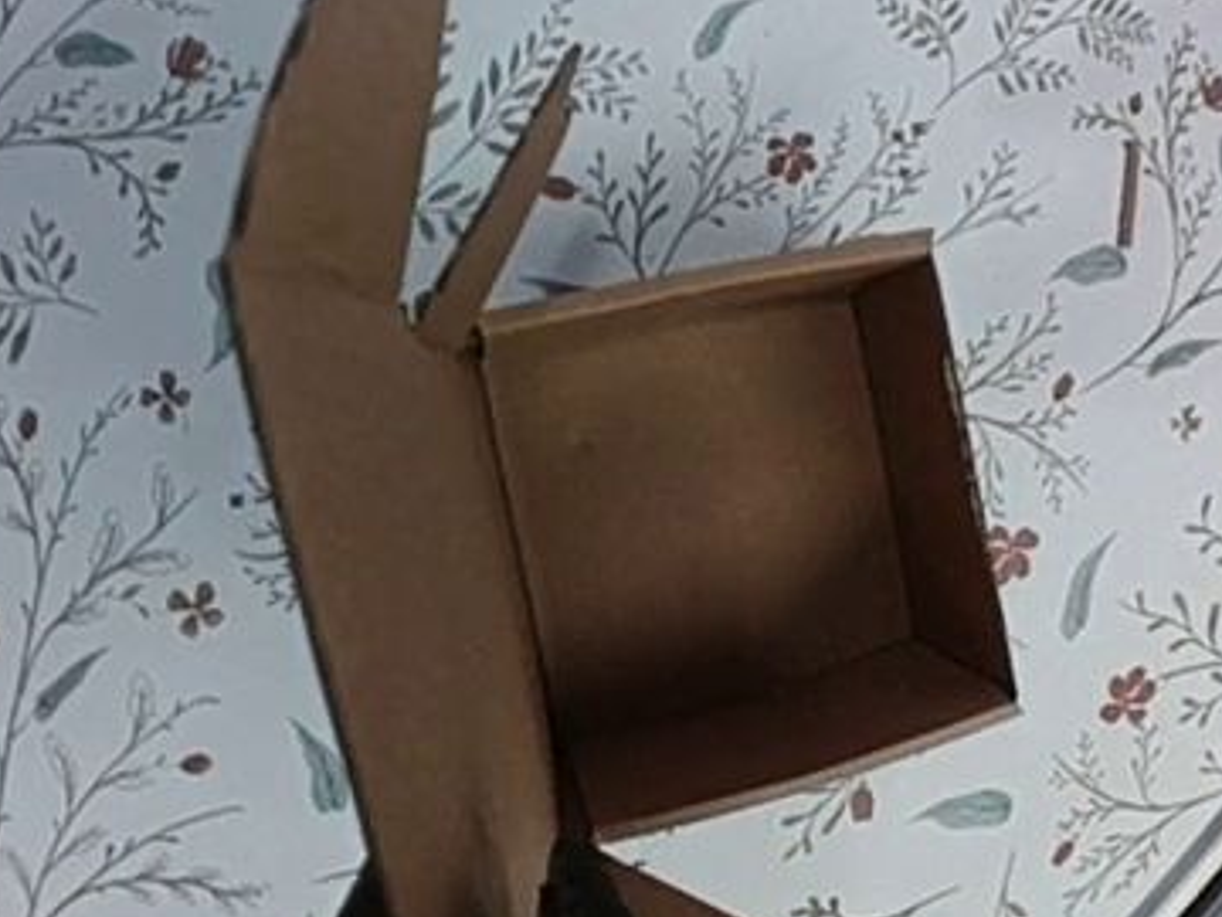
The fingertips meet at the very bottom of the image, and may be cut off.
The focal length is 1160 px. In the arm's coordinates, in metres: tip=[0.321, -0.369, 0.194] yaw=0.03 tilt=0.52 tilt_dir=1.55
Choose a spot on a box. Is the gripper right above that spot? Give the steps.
Box: at (639, 555)
Spot straight below the gripper: (465, 571)
Error right in the image ≈ 0.044 m
Error up in the image ≈ 0.004 m
Image right, in the arm's axes = (cos(yaw), sin(yaw)) = (cos(0.03), sin(0.03)) = (1.000, 0.030)
Image up, in the arm's axes = (-sin(yaw), cos(yaw)) = (-0.030, 1.000)
Move = error right * image right + error up * image up = 0.044 * (1.000, 0.030) + 0.004 * (-0.030, 1.000) = (0.044, 0.005) m
Target = tip + move = (0.321, -0.369) + (0.044, 0.005) = (0.365, -0.364) m
Length of the move = sqrt(0.044^2 + 0.005^2) = 0.044 m
Lined up (within 0.02 m)? 0.044 >= 0.02, so no
